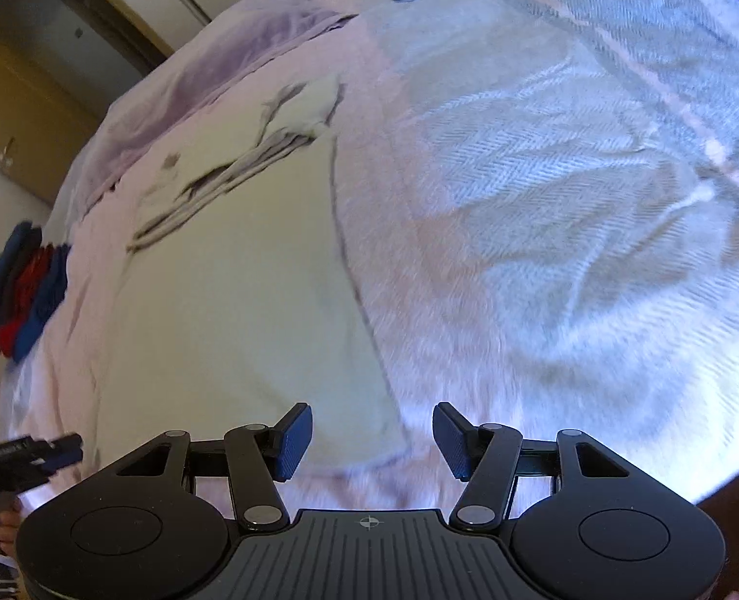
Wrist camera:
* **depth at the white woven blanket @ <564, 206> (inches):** 8.9
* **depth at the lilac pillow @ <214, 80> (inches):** 23.7
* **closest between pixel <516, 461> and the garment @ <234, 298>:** pixel <516, 461>
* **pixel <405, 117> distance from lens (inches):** 13.0
